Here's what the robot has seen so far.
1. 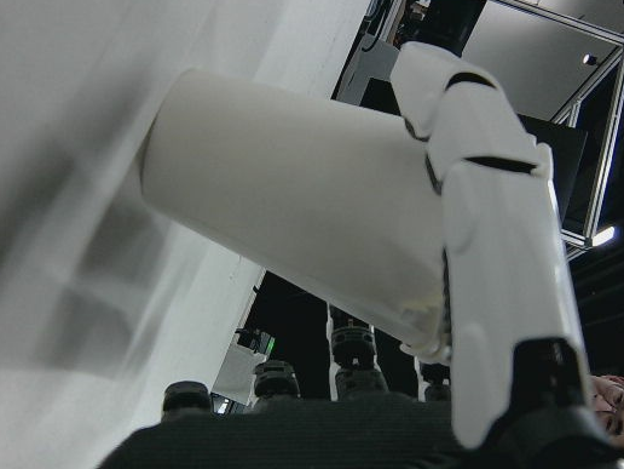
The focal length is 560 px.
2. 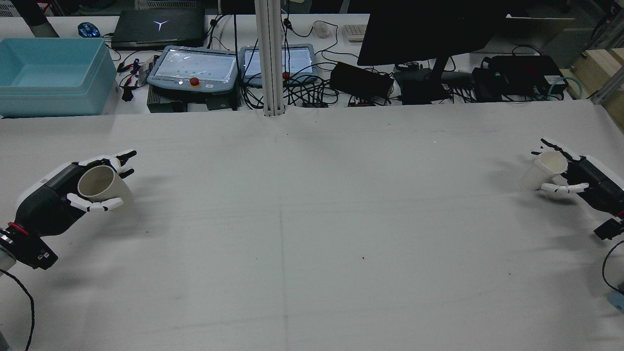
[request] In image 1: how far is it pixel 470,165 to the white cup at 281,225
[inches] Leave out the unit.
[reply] 3.1
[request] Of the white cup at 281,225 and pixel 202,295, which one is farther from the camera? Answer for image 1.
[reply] pixel 202,295
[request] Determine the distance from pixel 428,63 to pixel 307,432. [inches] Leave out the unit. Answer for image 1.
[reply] 3.1
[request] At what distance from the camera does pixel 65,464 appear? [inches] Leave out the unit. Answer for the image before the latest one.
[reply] 8.2
